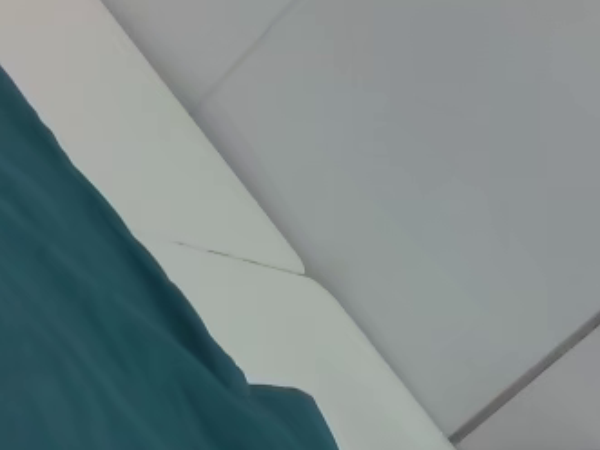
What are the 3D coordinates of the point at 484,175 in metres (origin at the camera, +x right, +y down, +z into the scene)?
(0.142, -0.038, 0.862)

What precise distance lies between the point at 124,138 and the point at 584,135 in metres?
0.34

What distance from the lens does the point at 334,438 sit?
0.65 metres

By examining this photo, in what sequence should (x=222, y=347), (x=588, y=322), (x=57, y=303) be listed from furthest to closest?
(x=588, y=322), (x=222, y=347), (x=57, y=303)

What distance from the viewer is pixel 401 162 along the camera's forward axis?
0.90 m

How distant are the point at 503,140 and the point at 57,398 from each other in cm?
50.0

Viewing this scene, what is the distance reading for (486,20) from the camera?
0.87 metres

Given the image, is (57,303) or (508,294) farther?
(508,294)

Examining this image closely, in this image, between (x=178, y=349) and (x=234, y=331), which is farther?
(x=234, y=331)

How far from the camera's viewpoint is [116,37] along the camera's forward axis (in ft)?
3.22

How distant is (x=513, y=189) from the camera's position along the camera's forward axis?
0.85 metres

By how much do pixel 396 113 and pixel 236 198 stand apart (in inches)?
5.72

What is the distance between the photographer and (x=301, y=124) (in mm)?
937

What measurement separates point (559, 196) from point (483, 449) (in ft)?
0.65

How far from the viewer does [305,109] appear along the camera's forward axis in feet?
3.08

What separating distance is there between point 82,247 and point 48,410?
6.11 inches

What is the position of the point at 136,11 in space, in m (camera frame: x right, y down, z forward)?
(-0.149, -0.194, 1.020)

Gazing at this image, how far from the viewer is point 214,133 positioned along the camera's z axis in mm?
976

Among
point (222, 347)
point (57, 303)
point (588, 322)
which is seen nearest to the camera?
point (57, 303)

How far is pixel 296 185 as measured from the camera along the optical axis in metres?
0.94

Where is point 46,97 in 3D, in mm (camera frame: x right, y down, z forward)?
(-167, -84, 727)

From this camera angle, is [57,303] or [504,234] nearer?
[57,303]

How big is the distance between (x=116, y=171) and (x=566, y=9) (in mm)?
359
